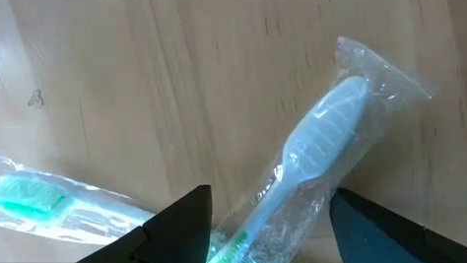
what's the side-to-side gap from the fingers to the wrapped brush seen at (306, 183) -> right: 0.7 cm
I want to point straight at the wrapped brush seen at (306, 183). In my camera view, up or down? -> up
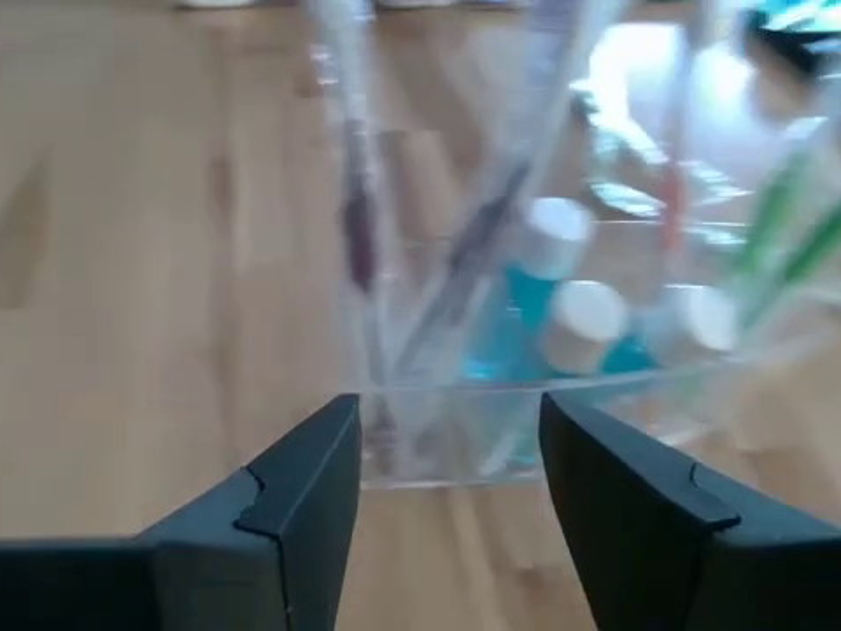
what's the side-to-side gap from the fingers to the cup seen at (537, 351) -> right: 3.3 cm
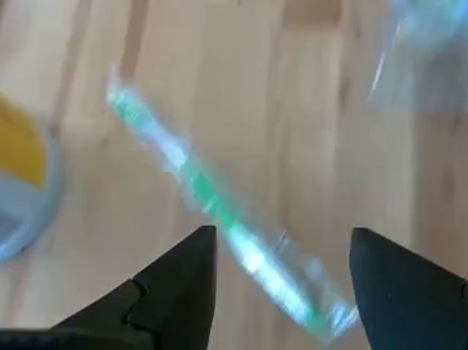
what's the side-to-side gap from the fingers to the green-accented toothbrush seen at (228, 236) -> left: 2.0 cm
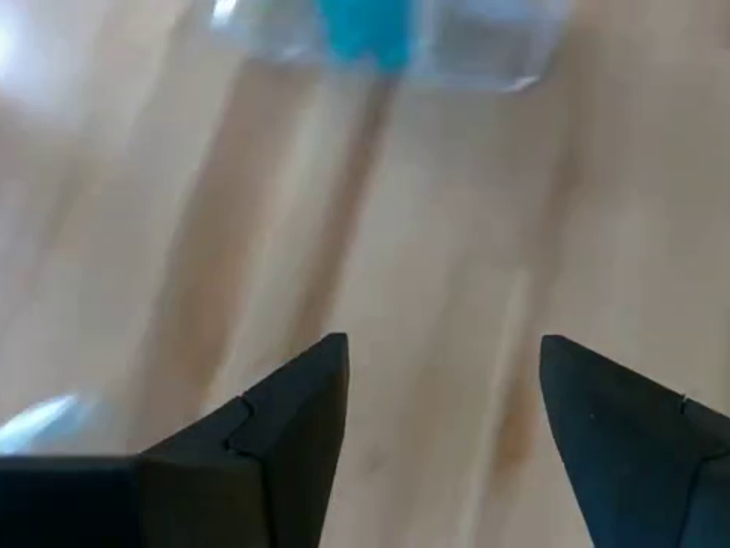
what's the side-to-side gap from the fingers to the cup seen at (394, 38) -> left: 1.2 cm
